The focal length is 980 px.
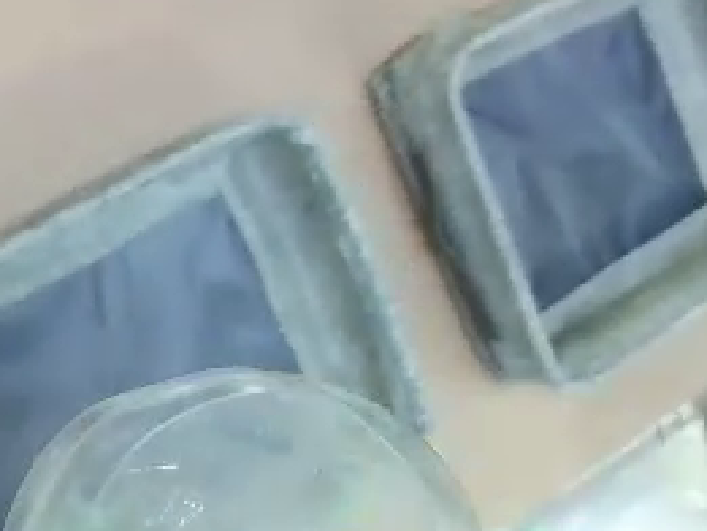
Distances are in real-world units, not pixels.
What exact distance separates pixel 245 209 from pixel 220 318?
0.064 meters

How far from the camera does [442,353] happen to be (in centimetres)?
64.1

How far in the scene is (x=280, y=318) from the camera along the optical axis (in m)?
0.580

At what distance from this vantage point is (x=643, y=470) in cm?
89.5

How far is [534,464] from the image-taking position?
679 millimetres

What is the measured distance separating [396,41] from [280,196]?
137 mm

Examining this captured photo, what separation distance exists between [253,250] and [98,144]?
108mm

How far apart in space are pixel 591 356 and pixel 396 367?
146 mm

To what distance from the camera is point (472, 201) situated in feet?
1.859

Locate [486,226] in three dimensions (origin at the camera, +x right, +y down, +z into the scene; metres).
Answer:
(0.076, -0.023, 0.562)

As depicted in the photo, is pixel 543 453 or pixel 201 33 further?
pixel 543 453

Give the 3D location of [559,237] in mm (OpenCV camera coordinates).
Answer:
(143, -22, 675)

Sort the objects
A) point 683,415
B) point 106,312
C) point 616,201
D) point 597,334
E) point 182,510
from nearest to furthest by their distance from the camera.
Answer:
point 182,510
point 106,312
point 597,334
point 616,201
point 683,415

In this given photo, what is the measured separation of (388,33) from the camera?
2.032ft

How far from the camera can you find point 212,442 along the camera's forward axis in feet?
0.373

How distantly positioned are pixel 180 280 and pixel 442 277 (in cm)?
17.8

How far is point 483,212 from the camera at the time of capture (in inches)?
21.96

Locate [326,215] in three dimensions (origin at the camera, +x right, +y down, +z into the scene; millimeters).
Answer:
(-14, -28, 539)

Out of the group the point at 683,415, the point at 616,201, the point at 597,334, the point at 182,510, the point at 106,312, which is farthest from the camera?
the point at 683,415

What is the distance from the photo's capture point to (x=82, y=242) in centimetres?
52.4

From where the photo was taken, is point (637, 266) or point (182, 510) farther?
point (637, 266)

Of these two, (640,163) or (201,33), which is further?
(640,163)
